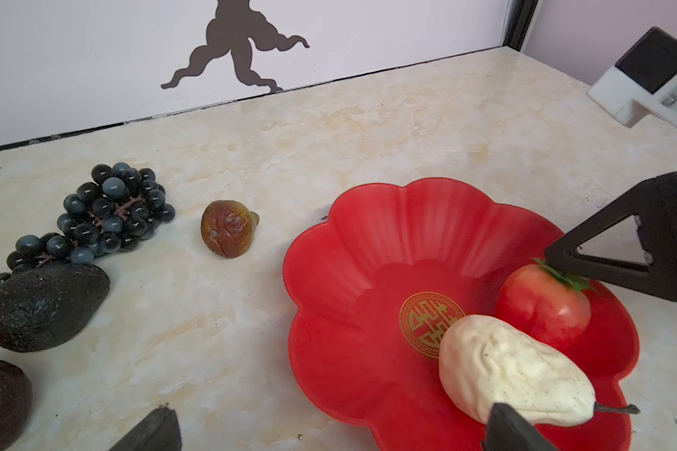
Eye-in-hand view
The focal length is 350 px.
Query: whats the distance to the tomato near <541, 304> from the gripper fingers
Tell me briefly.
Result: The tomato near <541, 304> lies roughly 0.219 m from the fingertips.
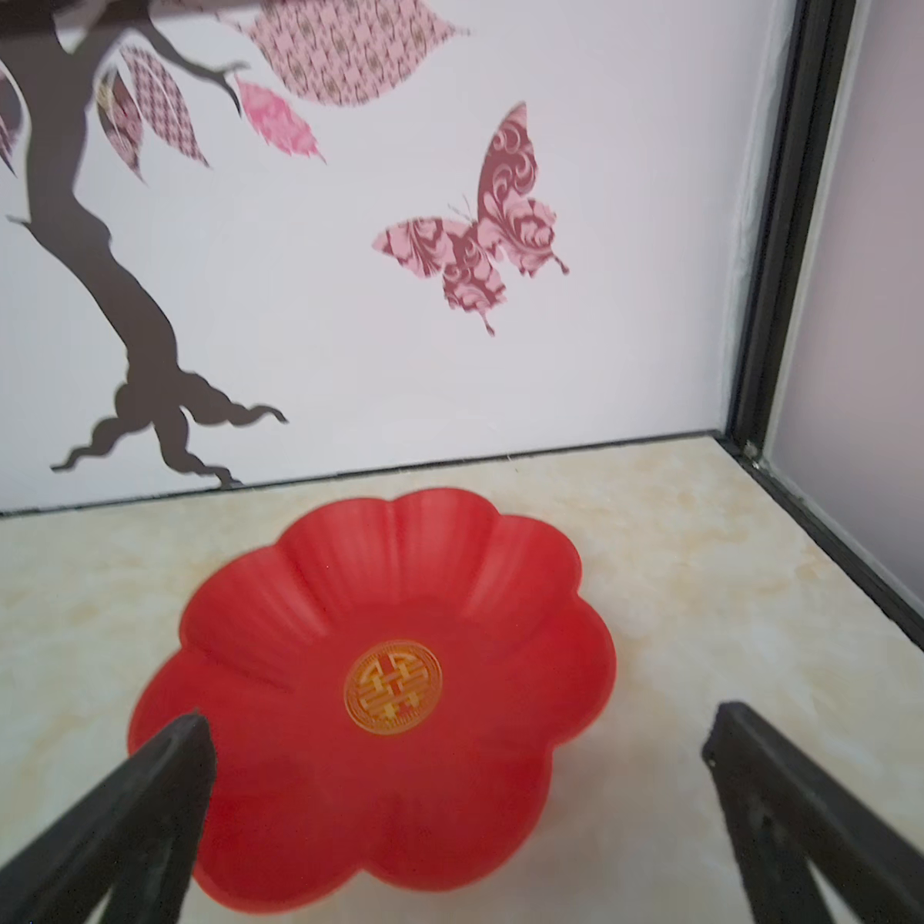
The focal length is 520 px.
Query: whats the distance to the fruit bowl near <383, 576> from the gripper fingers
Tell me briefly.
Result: The fruit bowl near <383, 576> lies roughly 0.299 m from the fingertips.
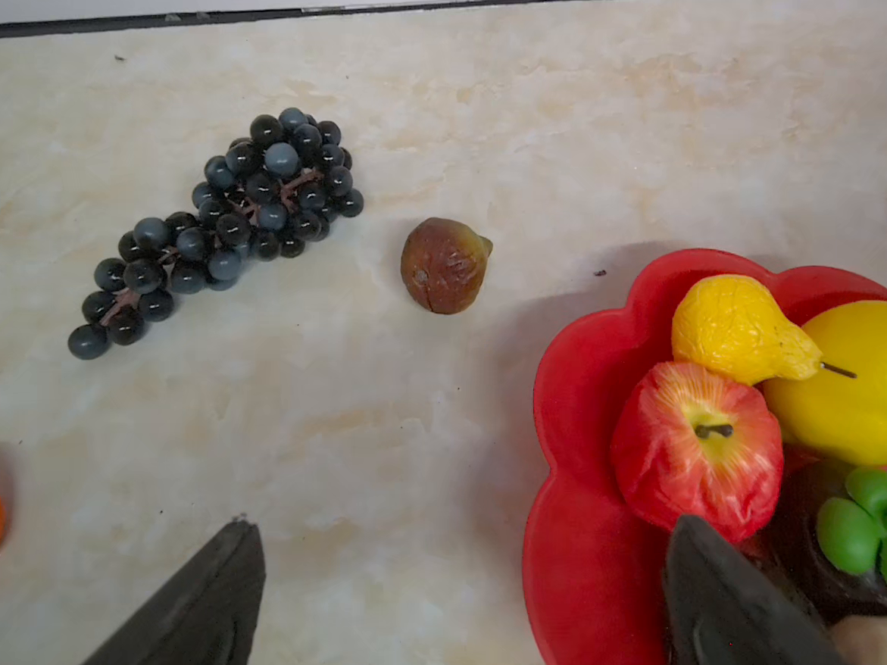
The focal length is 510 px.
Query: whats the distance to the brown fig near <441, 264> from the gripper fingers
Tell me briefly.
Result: The brown fig near <441, 264> lies roughly 0.188 m from the fingertips.
